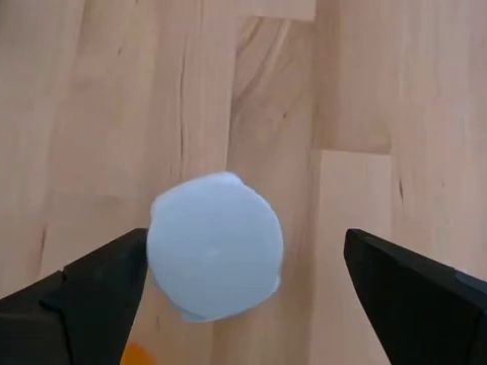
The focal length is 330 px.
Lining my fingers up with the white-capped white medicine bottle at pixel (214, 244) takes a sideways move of 12 mm to the left.
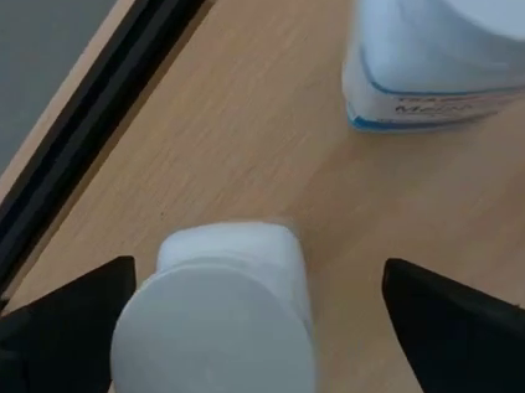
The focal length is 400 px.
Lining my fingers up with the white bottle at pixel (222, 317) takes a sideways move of 11 mm to the left.
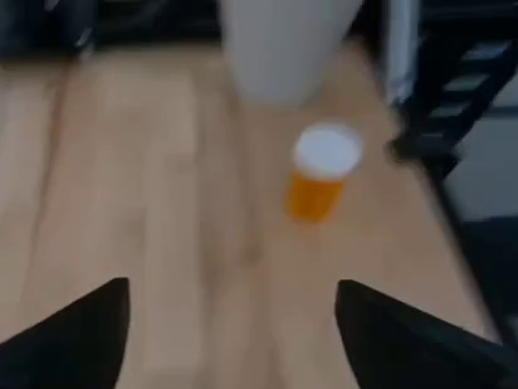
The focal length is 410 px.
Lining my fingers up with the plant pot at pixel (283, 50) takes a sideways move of 56 mm to the right.
